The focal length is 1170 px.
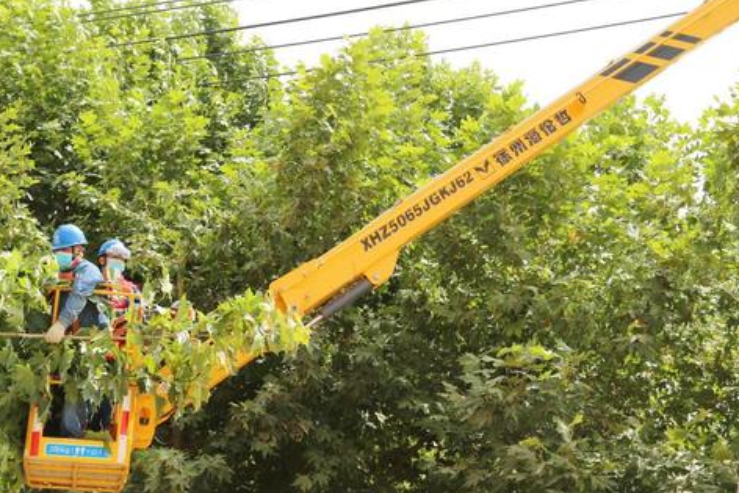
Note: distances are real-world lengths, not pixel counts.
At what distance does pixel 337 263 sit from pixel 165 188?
481 cm

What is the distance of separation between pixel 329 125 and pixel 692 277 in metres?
4.10

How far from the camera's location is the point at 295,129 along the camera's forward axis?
1252 centimetres

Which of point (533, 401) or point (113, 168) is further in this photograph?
point (113, 168)

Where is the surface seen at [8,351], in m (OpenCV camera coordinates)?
(-2.31, 0.67, 7.41)

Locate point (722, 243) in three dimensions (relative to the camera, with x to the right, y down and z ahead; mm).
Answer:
(3848, -34, 12979)

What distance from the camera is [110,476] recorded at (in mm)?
7527

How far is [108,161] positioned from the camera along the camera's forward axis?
14.1 meters

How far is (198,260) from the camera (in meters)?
13.1

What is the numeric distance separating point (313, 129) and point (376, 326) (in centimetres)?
236

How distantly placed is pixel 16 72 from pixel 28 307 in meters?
8.31

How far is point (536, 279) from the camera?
12.7 m

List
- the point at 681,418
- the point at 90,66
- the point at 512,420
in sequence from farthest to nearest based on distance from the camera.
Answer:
the point at 90,66 > the point at 681,418 > the point at 512,420

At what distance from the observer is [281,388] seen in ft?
39.6

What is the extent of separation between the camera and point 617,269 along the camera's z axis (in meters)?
12.6

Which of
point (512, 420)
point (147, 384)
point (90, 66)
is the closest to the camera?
point (147, 384)

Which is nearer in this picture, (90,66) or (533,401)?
(533,401)

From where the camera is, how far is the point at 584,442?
35.9 feet

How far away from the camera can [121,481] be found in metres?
7.60

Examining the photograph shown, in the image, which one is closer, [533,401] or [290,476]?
[533,401]

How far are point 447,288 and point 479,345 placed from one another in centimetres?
73

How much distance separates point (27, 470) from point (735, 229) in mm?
8112

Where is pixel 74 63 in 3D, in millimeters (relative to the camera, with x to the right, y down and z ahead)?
(-3967, -2464, 15627)
